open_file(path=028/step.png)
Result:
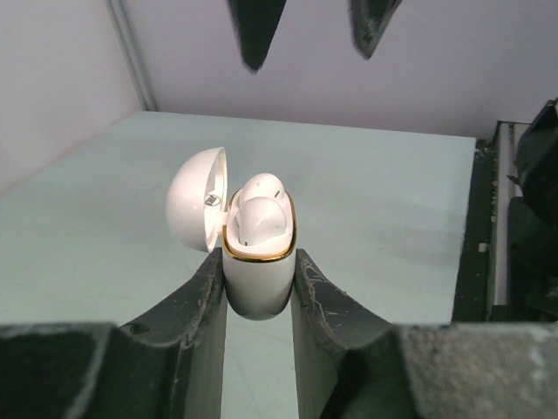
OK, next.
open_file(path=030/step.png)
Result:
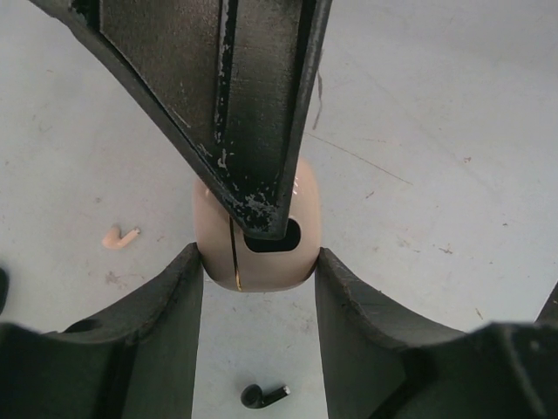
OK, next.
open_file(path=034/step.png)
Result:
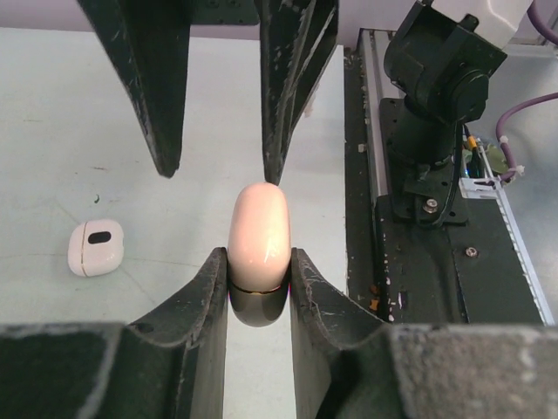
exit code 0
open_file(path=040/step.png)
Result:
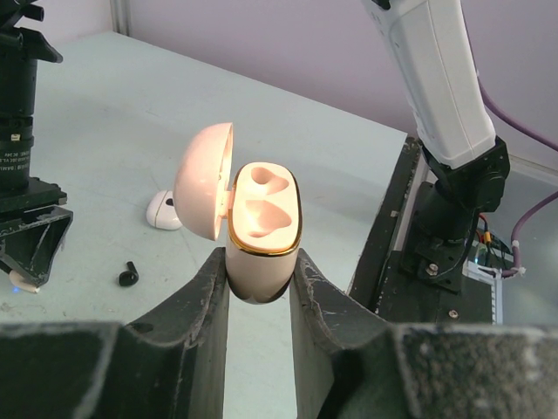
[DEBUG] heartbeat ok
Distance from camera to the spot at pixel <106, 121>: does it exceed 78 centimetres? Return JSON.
{"estimate": false}

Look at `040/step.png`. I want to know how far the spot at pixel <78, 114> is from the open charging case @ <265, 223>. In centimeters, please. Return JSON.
{"estimate_cm": 56.5}

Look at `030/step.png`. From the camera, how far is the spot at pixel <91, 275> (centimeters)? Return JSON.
{"estimate_cm": 31.1}

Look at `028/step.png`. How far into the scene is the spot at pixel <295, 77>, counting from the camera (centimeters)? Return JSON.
{"estimate_cm": 70.3}

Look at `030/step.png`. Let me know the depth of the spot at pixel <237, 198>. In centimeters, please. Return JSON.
{"estimate_cm": 10.9}

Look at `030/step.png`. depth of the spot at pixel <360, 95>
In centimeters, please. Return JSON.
{"estimate_cm": 26.6}

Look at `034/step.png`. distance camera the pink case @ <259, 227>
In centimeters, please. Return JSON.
{"estimate_cm": 13.0}

